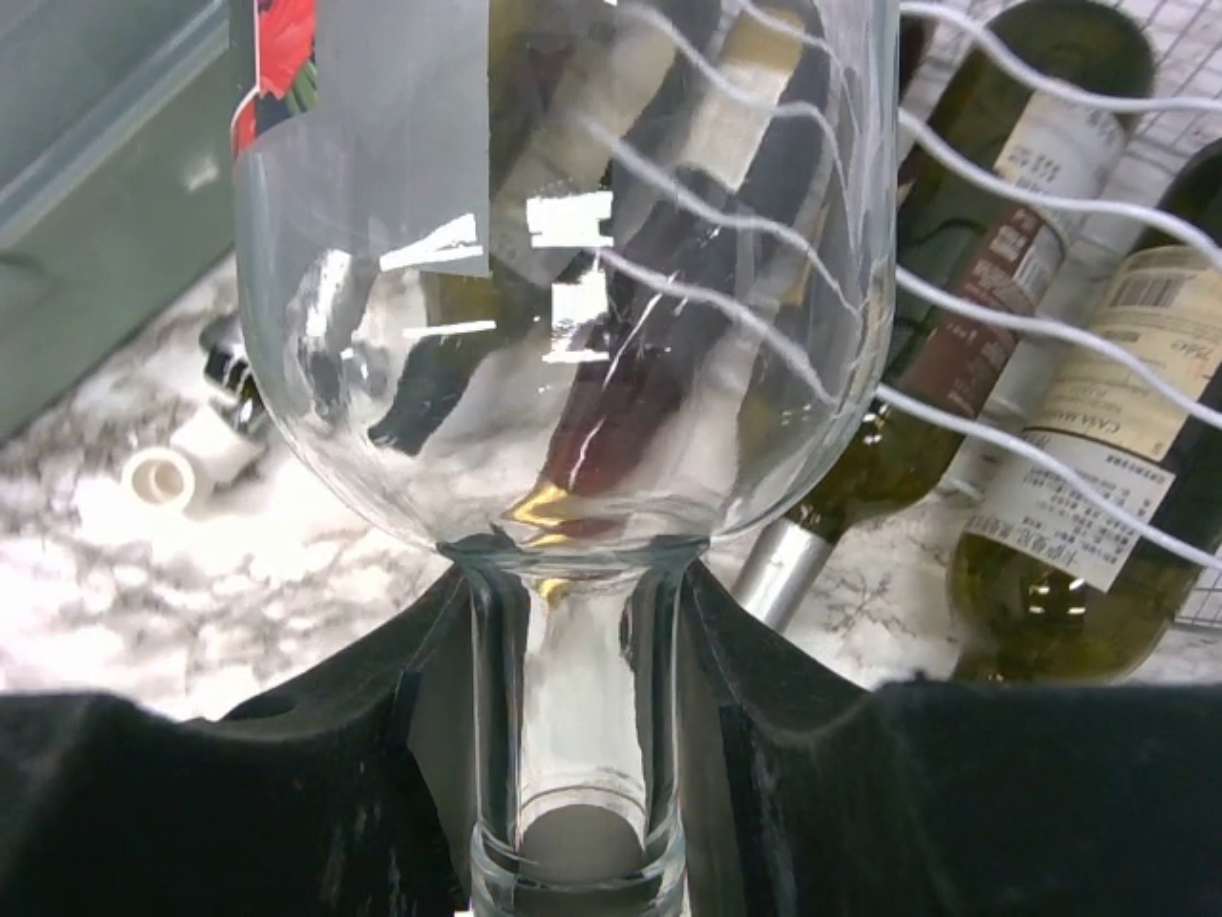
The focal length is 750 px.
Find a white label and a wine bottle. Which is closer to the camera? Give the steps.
White label: at (1062, 151), depth: about 26.6 cm
Wine bottle: at (739, 163), depth: about 9.0 cm
Compare the depths: 9.0 < 26.6
Answer: wine bottle
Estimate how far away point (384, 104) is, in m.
0.087
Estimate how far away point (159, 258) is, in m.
0.398
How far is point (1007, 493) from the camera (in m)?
0.275
